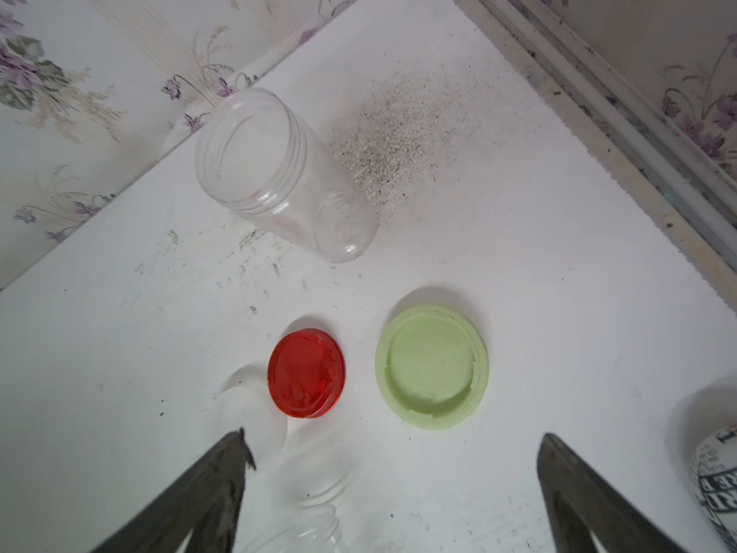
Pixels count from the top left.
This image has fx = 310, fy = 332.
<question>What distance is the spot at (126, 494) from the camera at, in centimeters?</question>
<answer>Depth: 29.7 centimeters.</answer>
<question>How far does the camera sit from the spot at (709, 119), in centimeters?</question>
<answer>Looks like 22.2 centimeters.</answer>
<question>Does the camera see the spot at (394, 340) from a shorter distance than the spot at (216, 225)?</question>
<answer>yes</answer>
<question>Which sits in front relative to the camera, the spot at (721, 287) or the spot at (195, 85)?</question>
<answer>Should be the spot at (721, 287).</answer>
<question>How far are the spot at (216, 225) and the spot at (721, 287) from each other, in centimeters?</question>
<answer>Approximately 41.2 centimeters.</answer>
